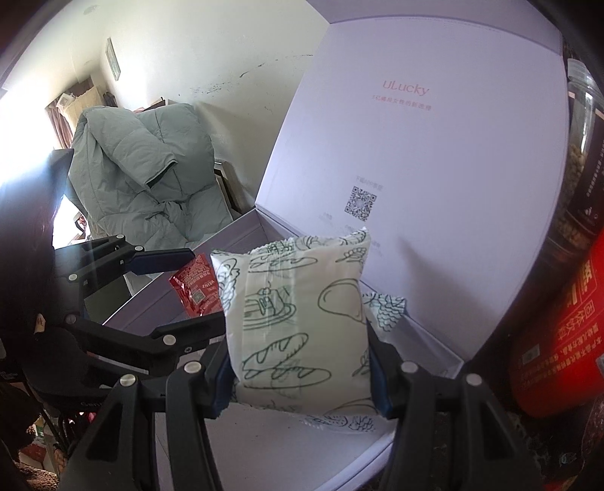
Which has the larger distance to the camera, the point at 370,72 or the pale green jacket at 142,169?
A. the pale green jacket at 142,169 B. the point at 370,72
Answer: A
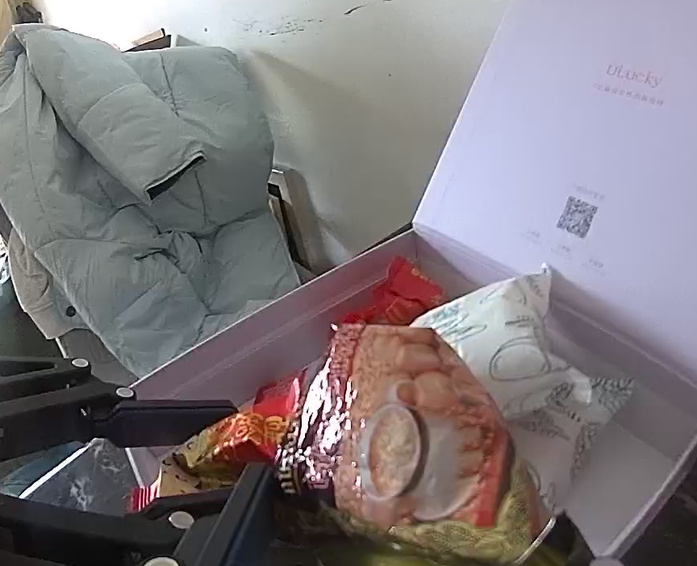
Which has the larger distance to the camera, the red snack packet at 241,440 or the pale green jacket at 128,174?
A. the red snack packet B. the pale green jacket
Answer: B
